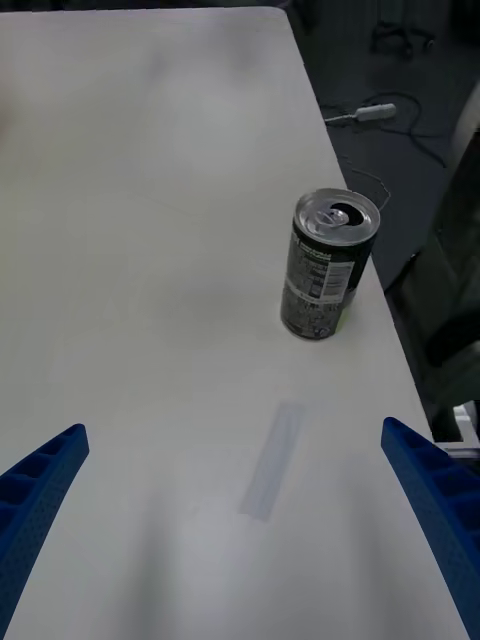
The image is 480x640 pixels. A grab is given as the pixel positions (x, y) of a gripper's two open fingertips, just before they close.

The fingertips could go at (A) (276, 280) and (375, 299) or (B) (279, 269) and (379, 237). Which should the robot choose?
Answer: B

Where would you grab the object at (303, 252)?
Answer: [[275, 240], [385, 261]]

